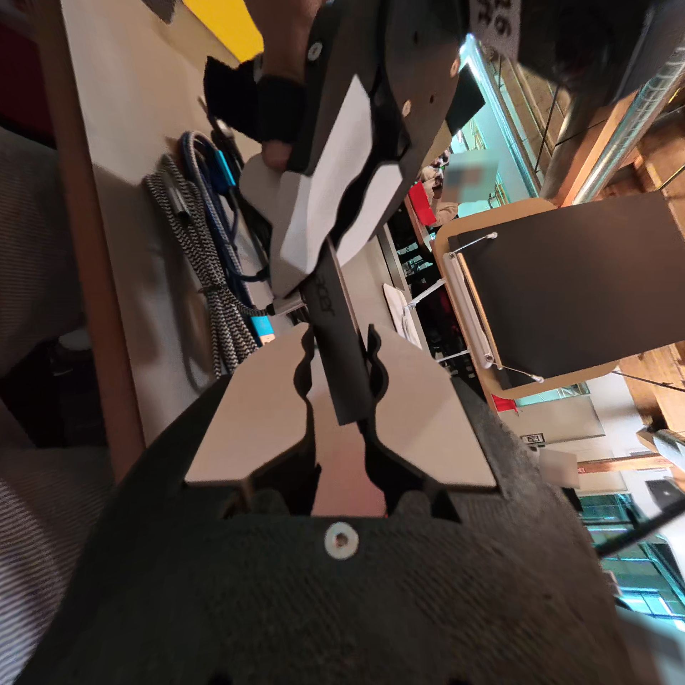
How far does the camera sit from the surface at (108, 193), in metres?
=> 0.157
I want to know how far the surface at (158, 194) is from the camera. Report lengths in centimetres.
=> 17.5
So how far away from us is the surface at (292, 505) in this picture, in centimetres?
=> 19.4
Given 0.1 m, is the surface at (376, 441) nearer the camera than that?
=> yes
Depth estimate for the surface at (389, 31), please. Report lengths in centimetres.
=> 10.6
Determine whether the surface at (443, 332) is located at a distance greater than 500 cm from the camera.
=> no
